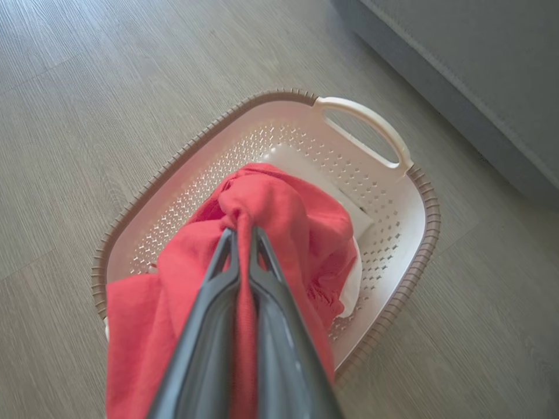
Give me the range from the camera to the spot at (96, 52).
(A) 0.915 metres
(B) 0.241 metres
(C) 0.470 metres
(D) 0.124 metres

C

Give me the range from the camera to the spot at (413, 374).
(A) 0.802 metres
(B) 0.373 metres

B

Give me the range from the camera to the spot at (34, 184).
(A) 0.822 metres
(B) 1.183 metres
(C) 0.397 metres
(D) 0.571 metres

C

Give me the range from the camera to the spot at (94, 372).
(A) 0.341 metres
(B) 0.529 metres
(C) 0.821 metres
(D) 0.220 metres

A

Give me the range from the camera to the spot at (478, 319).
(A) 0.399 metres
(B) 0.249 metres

A

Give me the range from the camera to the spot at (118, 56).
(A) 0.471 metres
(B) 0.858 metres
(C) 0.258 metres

A

